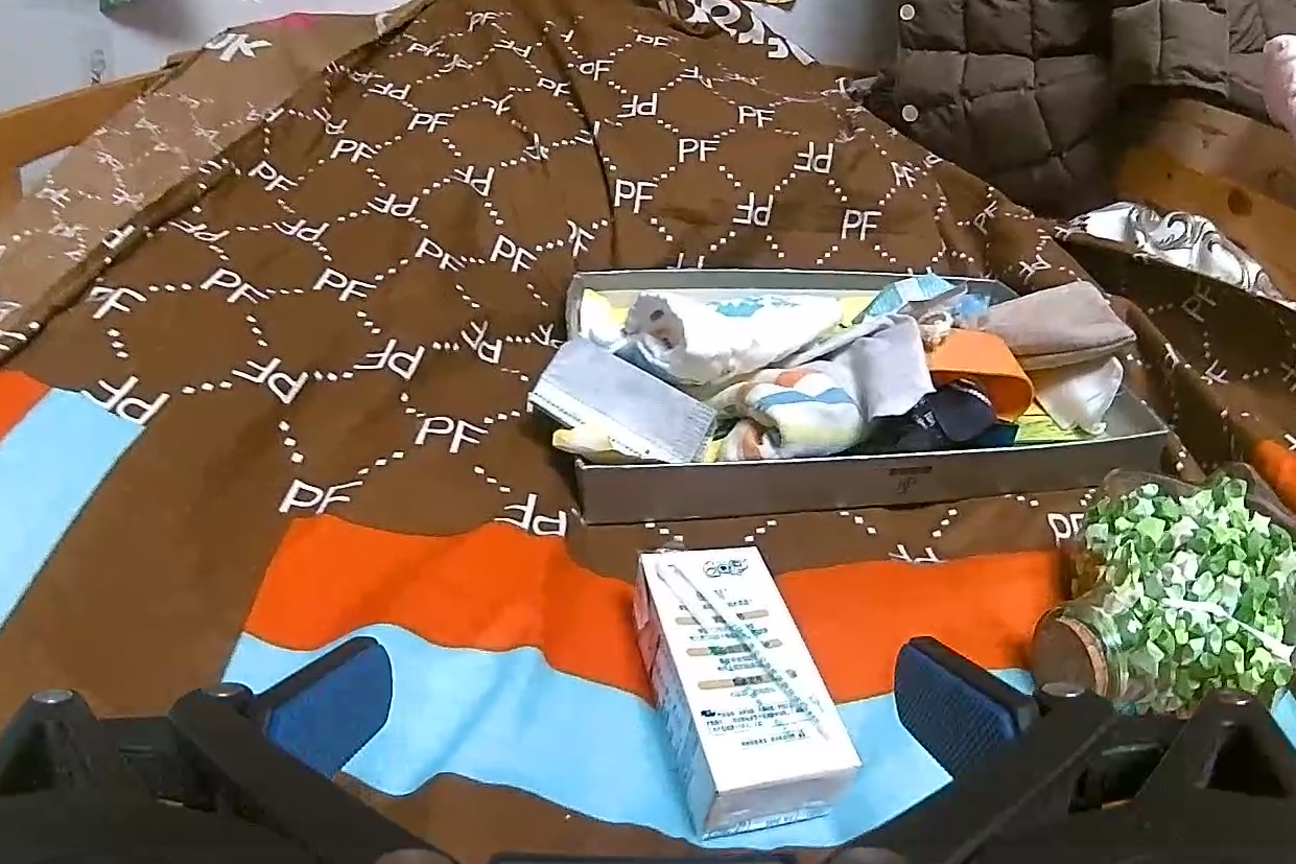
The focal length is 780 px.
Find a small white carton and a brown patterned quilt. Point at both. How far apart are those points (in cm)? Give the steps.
Small white carton: pixel (745, 693), depth ≈ 26.8 cm
Brown patterned quilt: pixel (447, 176), depth ≈ 55.0 cm
Gap in the image plane ≈ 34.9 cm
Depth gap = 55.0 − 26.8 = 28.2 cm
Distance = √(gap in the image plane² + depth gap²) = √(34.9² + 28.2²) = 44.9 cm
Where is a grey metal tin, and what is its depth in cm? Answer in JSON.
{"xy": [875, 481], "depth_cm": 40.0}
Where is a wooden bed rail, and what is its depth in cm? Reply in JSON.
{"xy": [1262, 207], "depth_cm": 53.9}
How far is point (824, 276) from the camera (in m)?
0.608
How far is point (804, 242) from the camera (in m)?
0.636
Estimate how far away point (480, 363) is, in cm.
46.5
